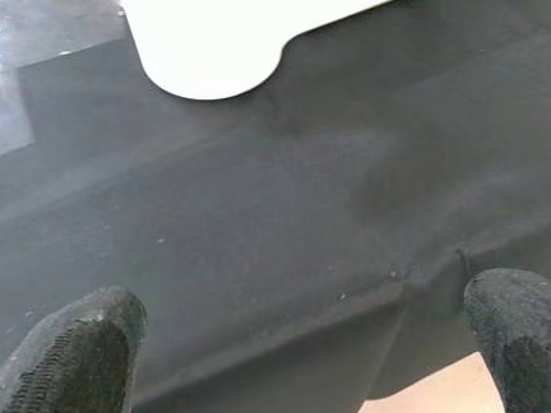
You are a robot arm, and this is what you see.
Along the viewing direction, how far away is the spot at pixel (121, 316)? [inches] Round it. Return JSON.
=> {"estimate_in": 3}
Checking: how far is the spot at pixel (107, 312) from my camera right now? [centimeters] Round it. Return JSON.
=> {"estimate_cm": 8}
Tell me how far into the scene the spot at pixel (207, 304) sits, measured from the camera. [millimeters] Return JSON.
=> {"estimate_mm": 172}
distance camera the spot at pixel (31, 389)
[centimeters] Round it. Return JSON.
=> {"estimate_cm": 6}
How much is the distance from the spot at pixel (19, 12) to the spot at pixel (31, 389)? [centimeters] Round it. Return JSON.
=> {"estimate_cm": 25}
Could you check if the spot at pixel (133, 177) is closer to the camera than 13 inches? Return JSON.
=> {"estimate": true}
